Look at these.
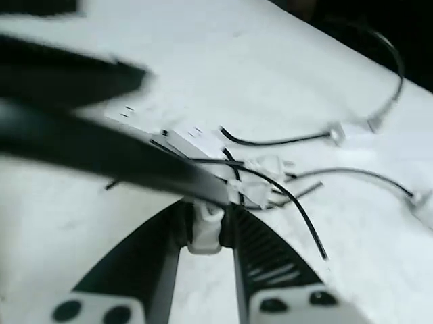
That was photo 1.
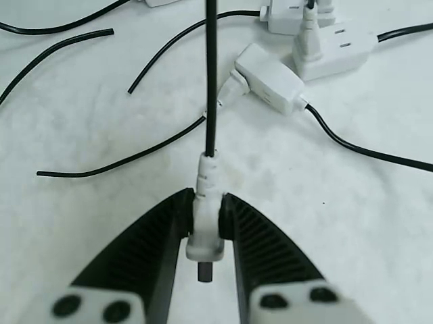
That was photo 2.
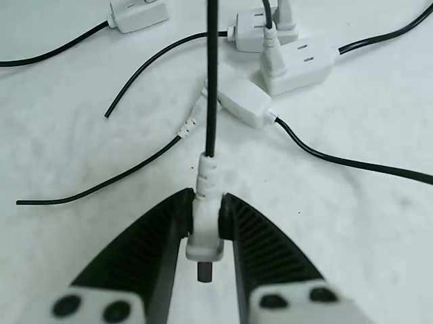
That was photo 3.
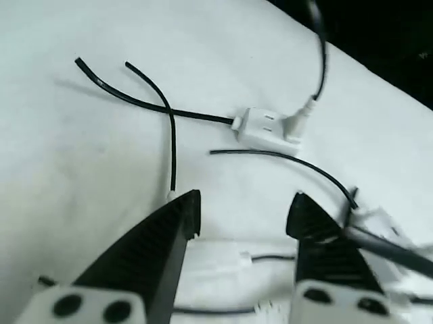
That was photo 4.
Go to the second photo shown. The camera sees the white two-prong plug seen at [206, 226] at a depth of 13.2 cm.
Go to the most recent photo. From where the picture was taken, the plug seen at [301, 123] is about 22.1 cm away.
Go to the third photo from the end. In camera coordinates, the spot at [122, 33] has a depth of 27.2 cm.
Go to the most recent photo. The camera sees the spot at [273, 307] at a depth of 19.8 cm.
